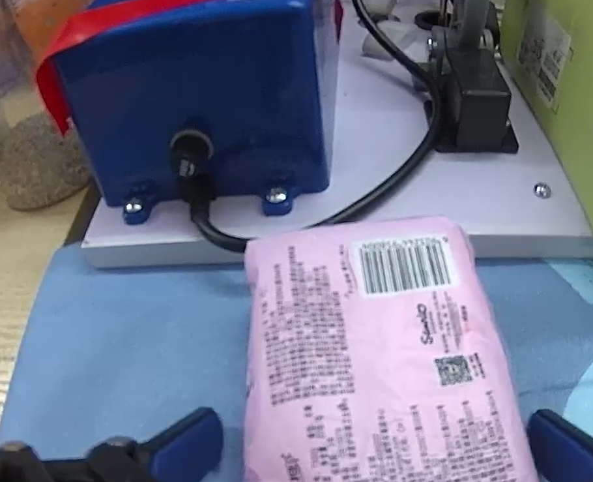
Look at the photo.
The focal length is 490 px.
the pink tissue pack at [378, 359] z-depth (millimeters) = 122
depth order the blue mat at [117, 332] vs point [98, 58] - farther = blue mat at [117, 332]
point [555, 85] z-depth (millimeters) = 184
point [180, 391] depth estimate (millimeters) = 160
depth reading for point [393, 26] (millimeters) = 263
